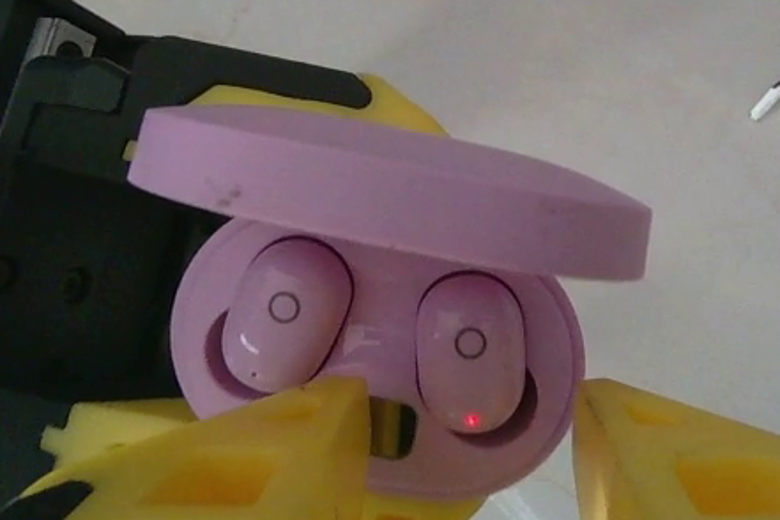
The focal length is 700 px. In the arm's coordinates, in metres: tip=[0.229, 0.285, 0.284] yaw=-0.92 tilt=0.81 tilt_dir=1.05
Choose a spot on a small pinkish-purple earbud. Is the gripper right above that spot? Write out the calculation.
Small pinkish-purple earbud: pixel (285, 315)
Spot straight below the gripper: (471, 409)
Offset right in the image: about -0.020 m
Offset up in the image: about 0.012 m
Image right, in the arm's axes = (cos(yaw), sin(yaw)) = (cos(-0.92), sin(-0.92)) = (0.606, -0.796)
Image up, in the arm's axes = (-sin(yaw), cos(yaw)) = (0.796, 0.606)
Move = offset right * image right + offset up * image up = -0.020 * (0.606, -0.796) + 0.012 * (0.796, 0.606) = (-0.003, 0.023) m
Goal = tip + move = (0.229, 0.285) + (-0.003, 0.023) = (0.226, 0.308) m
Distance to move = sqrt((-0.003)^2 + 0.023^2) = 0.023 m
Lined up (within 0.02 m)? 0.023 >= 0.02, so no
